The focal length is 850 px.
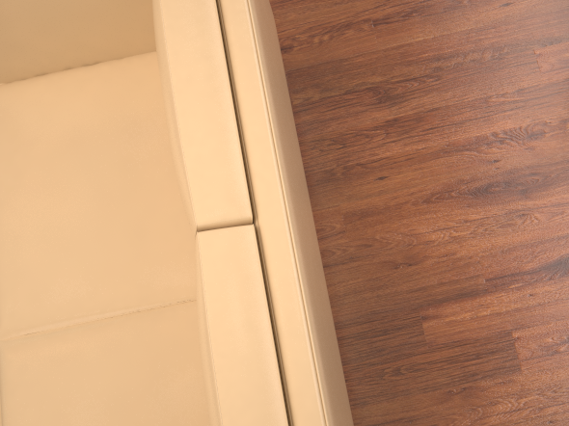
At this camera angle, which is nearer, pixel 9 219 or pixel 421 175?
pixel 9 219

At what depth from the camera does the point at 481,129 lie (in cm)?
265

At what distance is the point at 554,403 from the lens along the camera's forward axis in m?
2.31

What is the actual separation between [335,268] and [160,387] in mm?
710

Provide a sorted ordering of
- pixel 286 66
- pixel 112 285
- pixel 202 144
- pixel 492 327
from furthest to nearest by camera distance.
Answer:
1. pixel 286 66
2. pixel 492 327
3. pixel 112 285
4. pixel 202 144

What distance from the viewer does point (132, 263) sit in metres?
2.23

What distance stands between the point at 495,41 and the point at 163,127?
1118mm

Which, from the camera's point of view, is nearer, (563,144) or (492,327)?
(492,327)

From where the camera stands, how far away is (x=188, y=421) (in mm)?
2052

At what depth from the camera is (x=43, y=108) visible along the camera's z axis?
2.44m

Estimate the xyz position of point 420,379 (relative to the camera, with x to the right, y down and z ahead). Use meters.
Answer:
(0.39, 0.48, 2.40)

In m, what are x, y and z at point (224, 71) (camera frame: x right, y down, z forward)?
(-0.13, -0.31, 1.91)

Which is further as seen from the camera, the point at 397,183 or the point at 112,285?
the point at 397,183

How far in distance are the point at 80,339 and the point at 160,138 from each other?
584 mm

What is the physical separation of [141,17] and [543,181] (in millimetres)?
1254

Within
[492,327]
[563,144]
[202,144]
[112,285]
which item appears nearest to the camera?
[202,144]

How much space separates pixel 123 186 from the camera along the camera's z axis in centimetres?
231

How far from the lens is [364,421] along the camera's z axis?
2381 mm

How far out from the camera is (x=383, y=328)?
8.10ft

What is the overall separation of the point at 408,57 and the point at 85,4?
41.0 inches

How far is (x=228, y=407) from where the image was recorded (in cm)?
162

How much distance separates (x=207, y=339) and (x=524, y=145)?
136 centimetres

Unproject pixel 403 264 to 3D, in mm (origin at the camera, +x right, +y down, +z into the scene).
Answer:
(356, 154, 2531)
